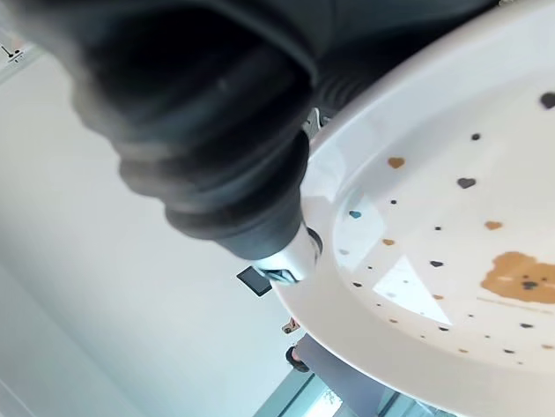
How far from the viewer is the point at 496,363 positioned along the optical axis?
0.523 ft

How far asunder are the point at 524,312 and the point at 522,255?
42mm

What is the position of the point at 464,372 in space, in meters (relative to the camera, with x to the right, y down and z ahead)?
(0.119, 0.104, 0.164)

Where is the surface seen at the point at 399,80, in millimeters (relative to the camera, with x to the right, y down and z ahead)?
(29, -30, 65)

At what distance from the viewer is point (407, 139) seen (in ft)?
0.278

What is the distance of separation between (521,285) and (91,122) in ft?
0.574

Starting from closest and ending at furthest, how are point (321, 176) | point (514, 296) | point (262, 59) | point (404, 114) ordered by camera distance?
point (262, 59)
point (404, 114)
point (321, 176)
point (514, 296)

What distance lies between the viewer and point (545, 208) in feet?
0.318

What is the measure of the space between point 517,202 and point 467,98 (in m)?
0.055

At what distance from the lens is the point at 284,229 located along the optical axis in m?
0.081

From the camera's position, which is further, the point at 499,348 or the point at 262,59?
the point at 499,348

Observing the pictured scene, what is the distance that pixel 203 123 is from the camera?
5.2cm

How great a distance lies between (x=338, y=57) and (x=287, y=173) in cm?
3.1

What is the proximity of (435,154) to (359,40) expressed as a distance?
0.155ft

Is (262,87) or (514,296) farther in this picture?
(514,296)

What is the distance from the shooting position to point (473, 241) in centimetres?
11.5

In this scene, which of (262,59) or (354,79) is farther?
(354,79)

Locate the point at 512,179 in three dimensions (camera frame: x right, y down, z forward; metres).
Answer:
(0.081, -0.010, 0.093)

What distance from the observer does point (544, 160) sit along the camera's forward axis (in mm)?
85

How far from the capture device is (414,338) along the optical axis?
168 mm

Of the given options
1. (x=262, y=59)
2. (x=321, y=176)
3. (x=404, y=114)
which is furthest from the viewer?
(x=321, y=176)

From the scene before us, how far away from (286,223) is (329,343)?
115 millimetres

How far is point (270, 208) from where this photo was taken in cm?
6.9
